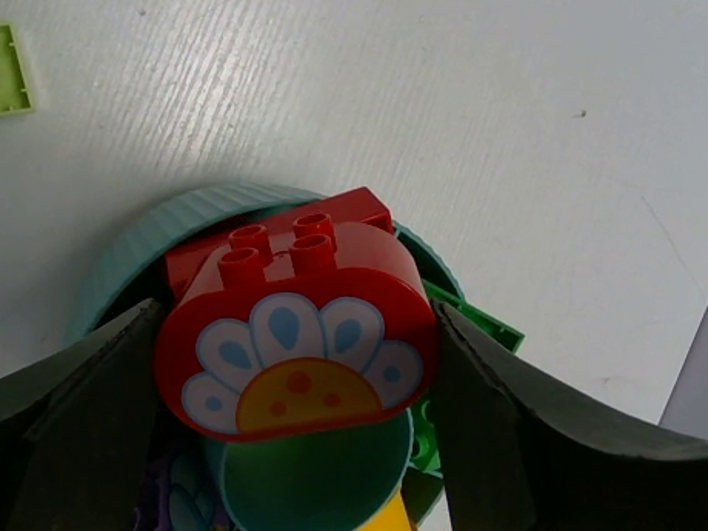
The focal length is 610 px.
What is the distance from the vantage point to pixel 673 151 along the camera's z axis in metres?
0.383

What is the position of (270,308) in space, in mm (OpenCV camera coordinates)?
(-17, 9, 125)

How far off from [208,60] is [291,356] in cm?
17.1

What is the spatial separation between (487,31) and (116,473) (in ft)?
0.911

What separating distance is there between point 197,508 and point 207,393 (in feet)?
0.224

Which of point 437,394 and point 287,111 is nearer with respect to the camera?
point 437,394

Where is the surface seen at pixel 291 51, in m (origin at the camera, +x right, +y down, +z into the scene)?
(-0.028, -0.096, 0.267)

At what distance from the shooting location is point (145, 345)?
125mm

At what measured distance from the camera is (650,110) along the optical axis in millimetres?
367

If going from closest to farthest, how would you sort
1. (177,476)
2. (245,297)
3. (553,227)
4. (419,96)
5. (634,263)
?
1. (245,297)
2. (177,476)
3. (419,96)
4. (553,227)
5. (634,263)

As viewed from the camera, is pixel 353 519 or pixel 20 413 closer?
pixel 20 413

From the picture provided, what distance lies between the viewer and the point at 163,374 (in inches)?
5.11

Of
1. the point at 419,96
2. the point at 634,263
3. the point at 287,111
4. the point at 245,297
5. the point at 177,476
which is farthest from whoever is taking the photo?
the point at 634,263

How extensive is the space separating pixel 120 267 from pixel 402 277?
93 millimetres

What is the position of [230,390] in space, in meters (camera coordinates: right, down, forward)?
(-0.027, 0.027, 0.131)

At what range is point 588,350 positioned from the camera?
1.279ft

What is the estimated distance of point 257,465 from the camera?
0.639ft

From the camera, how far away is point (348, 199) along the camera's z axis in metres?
0.182

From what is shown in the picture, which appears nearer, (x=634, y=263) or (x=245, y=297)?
(x=245, y=297)

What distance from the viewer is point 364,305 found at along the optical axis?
12.6cm

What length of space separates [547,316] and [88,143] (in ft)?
0.888

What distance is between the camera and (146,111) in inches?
9.73

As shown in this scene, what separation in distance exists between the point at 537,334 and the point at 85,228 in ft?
0.854
